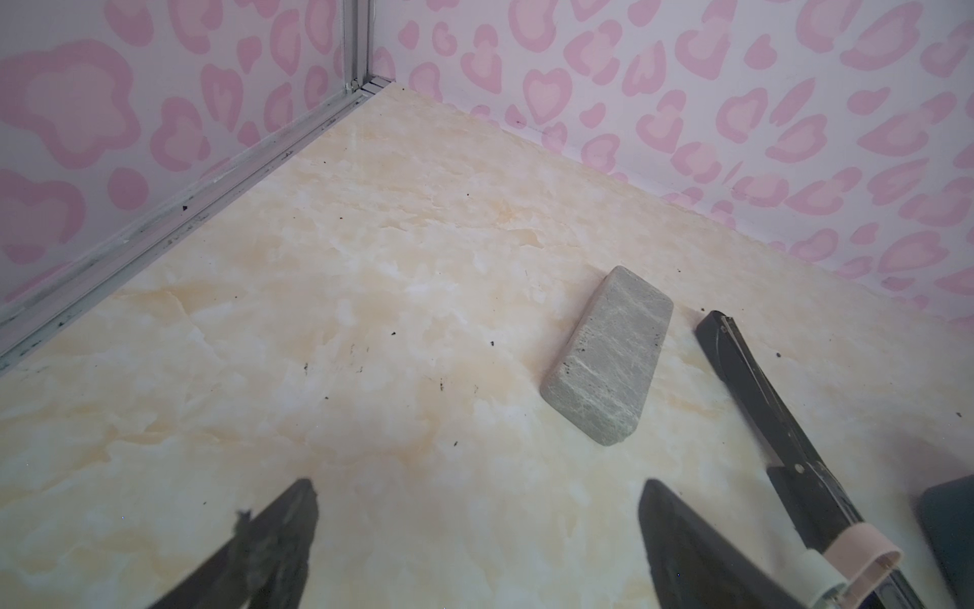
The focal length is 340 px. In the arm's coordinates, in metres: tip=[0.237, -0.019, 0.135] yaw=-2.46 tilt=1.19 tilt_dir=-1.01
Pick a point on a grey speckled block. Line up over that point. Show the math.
Grey speckled block: at (596, 381)
Where the gripper would land: (407, 558)
Gap right in the picture ~ 0.121 m
Gap up in the picture ~ 0.096 m
Picture right, in the arm's axes = (cos(yaw), sin(yaw)) = (cos(-2.46), sin(-2.46)) = (-0.777, -0.630)
Picture up, in the arm's axes = (-sin(yaw), cos(yaw)) = (0.630, -0.777)
Move = gap right * picture right + gap up * picture up = 0.121 * (-0.777, -0.630) + 0.096 * (0.630, -0.777) = (-0.034, -0.151) m
Target = tip + move = (0.237, -0.019) + (-0.034, -0.151) = (0.203, -0.170) m
Length of the move = sqrt((-0.034)**2 + (-0.151)**2) = 0.155 m
Lined up before the move (within 0.02 m)? 0.155 >= 0.02, so no
